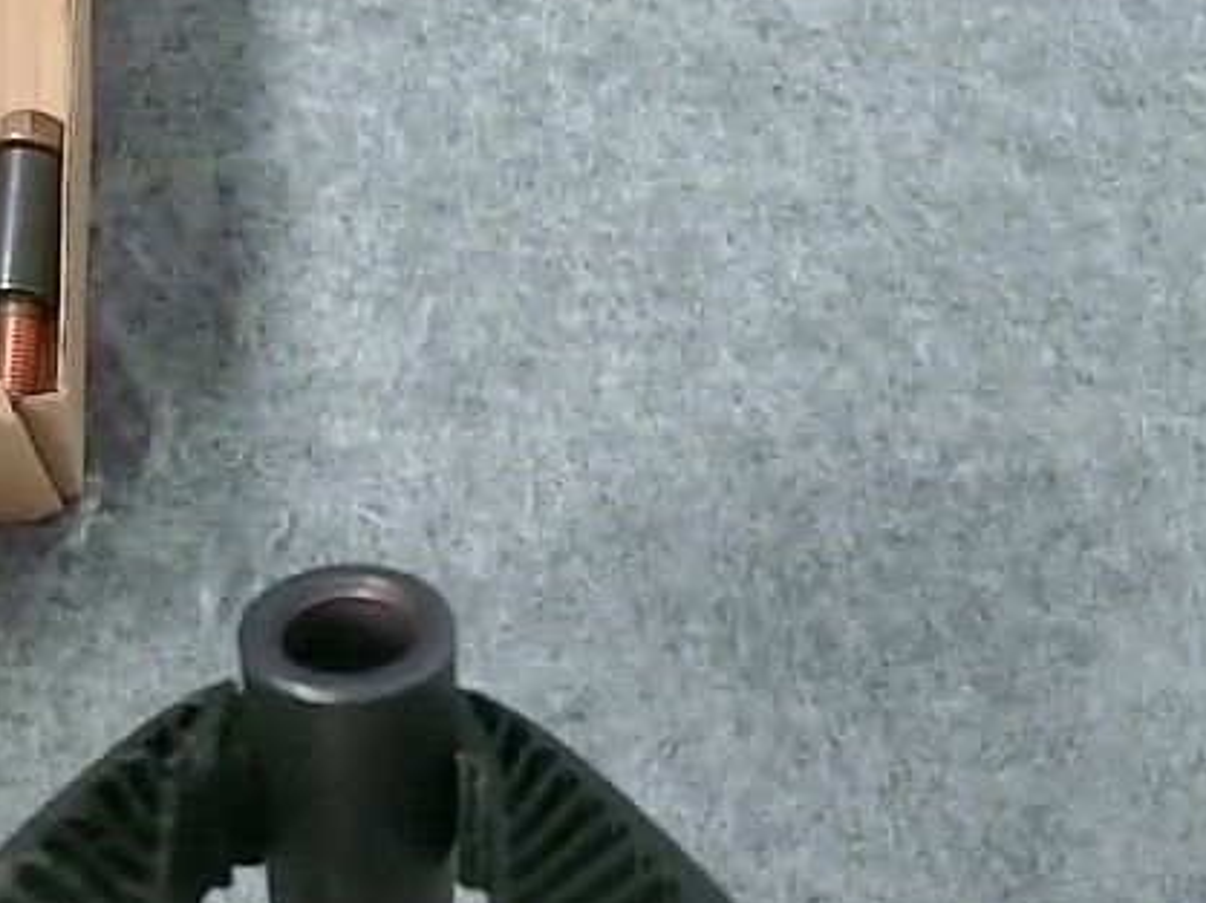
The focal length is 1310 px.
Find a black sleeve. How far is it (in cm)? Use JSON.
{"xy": [356, 849], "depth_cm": 12.3}
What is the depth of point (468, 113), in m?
0.32
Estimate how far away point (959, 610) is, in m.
0.30
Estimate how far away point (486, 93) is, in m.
0.33
